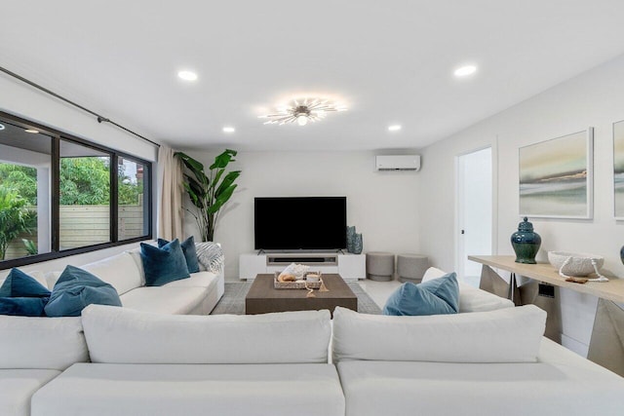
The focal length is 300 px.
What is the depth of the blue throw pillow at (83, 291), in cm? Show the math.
Edges: (45, 304), (121, 304)
Actual span ≈ 37.3 cm
Span in the image = 121 − 45 = 76 px
Distance = focal length × actual span / span in the image = 300 × 37.3 / 76 = 147.2 cm
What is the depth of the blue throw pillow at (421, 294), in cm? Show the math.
Edges: (385, 304), (459, 299)
Actual span ≈ 34.5 cm
Span in the image = √((459 − 385)² + (304 − 299)²) = 74 px
Distance = focal length × actual span / span in the image = 300 × 34.5 / 74 = 139.9 cm
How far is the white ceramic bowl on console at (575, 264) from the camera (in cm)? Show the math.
Edges: (548, 259), (603, 265)
Actual span ≈ 38.4 cm
Span in the image = √((603 − 548)² + (265 − 259)²) = 55 px
Distance = focal length × actual span / span in the image = 300 × 38.4 / 55 = 209.5 cm
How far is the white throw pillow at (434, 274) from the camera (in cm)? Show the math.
Edges: (421, 281), (447, 273)
Actual span ≈ 17.9 cm
Span in the image = √((447 − 421)² + (281 − 273)²) = 27 px
Distance = focal length × actual span / span in the image = 300 × 17.9 / 27 = 198.9 cm
